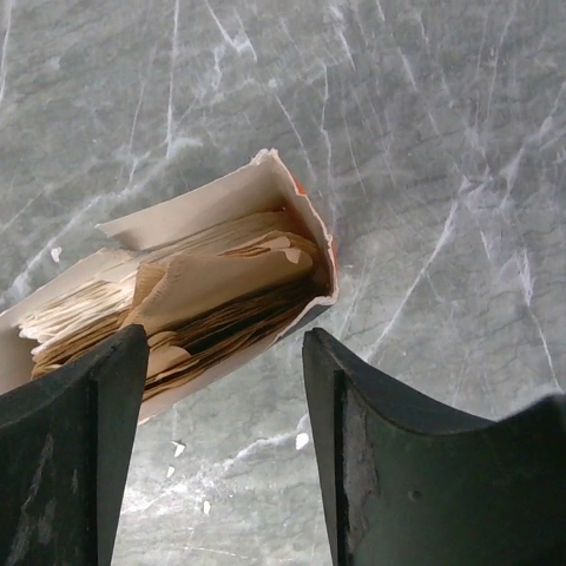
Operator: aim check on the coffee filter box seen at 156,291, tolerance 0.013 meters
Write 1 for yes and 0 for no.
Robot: 0
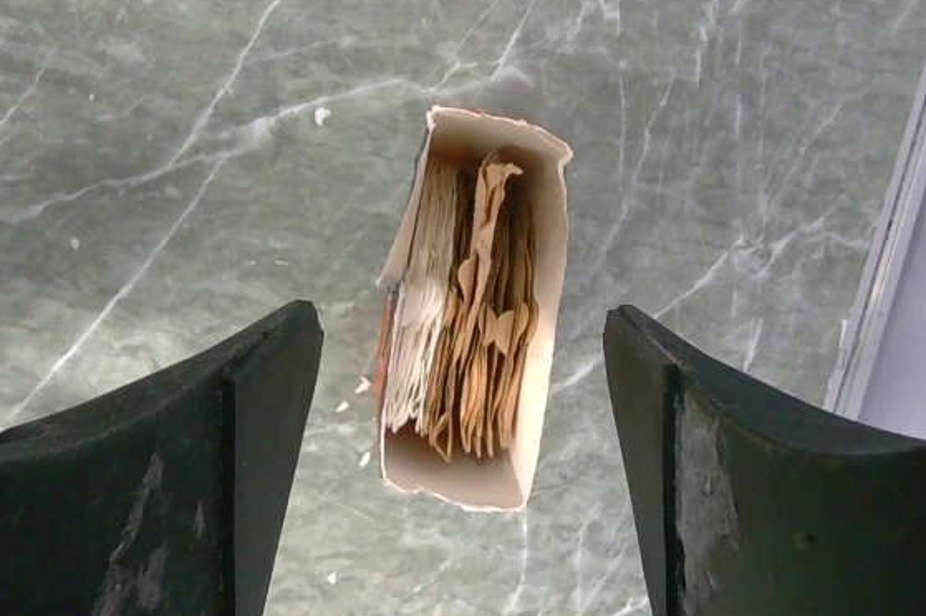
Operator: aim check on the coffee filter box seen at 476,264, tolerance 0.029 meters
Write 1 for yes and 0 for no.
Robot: 0
